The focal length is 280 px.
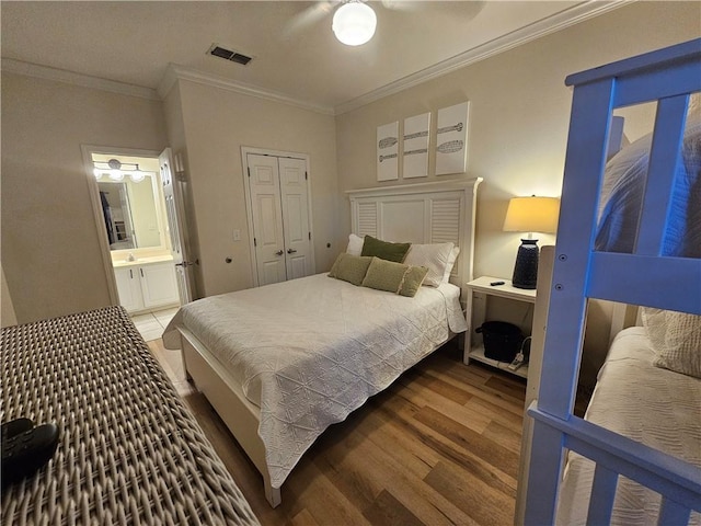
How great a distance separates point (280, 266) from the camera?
354cm

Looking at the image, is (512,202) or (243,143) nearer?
(512,202)

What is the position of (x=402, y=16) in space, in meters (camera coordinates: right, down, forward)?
(0.36, -1.71, 1.98)

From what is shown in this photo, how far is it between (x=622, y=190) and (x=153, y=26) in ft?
9.31

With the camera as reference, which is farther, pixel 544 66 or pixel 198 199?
pixel 198 199

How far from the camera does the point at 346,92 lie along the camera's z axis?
10.7ft

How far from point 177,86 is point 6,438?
10.1 feet

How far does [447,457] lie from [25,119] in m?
4.13

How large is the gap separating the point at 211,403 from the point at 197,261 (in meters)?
1.54

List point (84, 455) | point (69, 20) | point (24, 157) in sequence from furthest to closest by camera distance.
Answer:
point (24, 157) → point (69, 20) → point (84, 455)

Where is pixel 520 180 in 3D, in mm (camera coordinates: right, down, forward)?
(1415, -687, 2359)

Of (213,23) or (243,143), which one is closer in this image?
(213,23)

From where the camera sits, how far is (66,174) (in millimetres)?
2633

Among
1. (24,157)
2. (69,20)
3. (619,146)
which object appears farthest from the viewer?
(24,157)

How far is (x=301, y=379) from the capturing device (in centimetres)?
144

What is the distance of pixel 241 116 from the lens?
3010mm

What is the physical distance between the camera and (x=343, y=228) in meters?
4.04

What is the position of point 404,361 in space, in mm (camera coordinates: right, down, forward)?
(390, 705, 2043)

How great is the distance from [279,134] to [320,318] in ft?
8.00

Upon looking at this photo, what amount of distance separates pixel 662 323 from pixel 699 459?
777 millimetres

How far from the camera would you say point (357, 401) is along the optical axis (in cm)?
172

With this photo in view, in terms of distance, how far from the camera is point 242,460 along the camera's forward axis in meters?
1.64

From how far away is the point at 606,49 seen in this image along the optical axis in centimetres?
190
